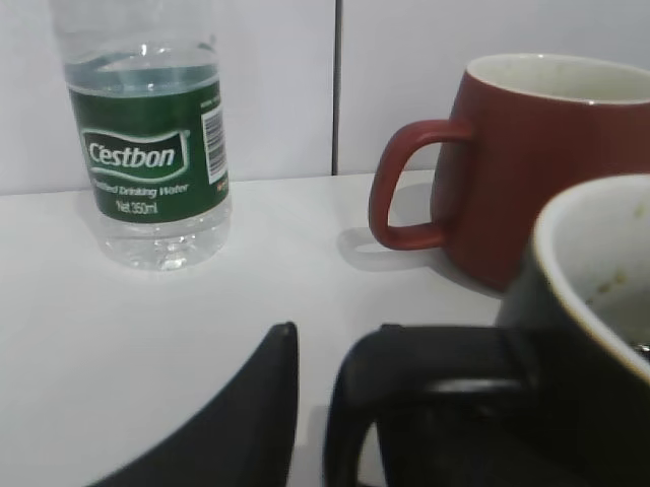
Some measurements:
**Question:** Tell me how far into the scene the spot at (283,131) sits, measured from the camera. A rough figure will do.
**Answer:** Approximately 30 cm

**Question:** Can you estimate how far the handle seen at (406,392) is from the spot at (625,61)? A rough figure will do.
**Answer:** Approximately 34 cm

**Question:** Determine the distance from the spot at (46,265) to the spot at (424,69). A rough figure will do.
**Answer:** Approximately 23 cm

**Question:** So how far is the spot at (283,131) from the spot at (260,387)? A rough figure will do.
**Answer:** Approximately 23 cm

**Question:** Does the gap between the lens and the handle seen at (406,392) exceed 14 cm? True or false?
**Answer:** False

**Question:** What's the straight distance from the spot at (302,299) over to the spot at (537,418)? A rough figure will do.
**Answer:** Approximately 14 cm

